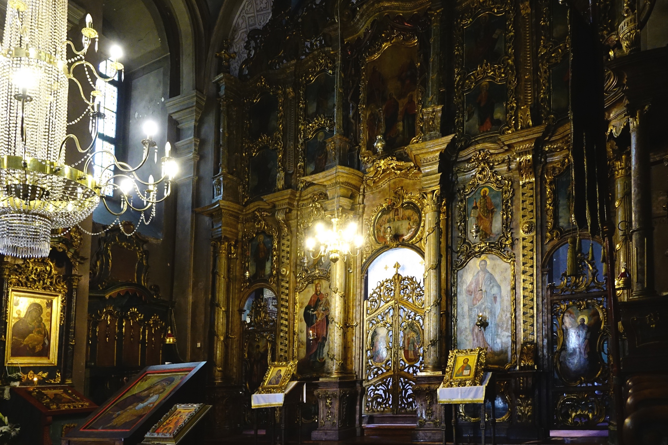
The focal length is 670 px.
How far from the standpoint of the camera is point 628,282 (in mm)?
7233

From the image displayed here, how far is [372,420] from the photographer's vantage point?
11587 millimetres

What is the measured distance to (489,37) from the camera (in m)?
11.5

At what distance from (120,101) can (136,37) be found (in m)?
1.49

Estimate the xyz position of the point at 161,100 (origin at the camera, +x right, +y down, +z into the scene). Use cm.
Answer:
(-381, -269, 1488)

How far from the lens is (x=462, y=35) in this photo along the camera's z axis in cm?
1187

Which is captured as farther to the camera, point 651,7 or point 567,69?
point 567,69

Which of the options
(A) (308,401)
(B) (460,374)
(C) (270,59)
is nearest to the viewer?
(B) (460,374)

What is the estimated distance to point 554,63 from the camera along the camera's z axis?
418 inches

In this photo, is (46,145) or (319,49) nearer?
(46,145)

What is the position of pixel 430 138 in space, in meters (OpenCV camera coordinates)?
(1.61, -1.40, 11.20)

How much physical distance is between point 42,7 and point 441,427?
7.71m

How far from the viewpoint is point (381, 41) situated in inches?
501

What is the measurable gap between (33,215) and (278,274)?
22.8ft

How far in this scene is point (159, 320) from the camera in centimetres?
1344

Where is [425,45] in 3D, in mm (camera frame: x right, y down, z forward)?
(1663, -3203, 12195)

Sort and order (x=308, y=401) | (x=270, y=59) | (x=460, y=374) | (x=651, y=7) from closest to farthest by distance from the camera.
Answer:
(x=651, y=7), (x=460, y=374), (x=308, y=401), (x=270, y=59)

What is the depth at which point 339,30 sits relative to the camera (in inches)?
501

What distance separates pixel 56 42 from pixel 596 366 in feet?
26.1

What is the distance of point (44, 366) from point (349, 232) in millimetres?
5103

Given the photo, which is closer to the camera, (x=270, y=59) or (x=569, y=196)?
(x=569, y=196)

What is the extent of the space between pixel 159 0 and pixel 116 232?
17.2 ft

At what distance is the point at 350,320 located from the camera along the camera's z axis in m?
12.1
